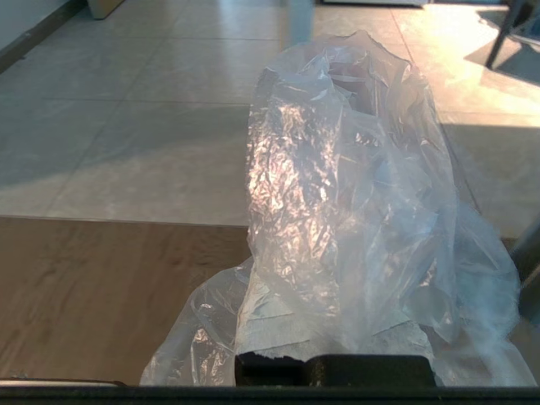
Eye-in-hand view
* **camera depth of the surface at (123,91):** 1.5 meters
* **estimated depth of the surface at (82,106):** 1.4 meters
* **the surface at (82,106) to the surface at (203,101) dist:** 0.5 meters
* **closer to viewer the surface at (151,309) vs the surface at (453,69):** the surface at (151,309)
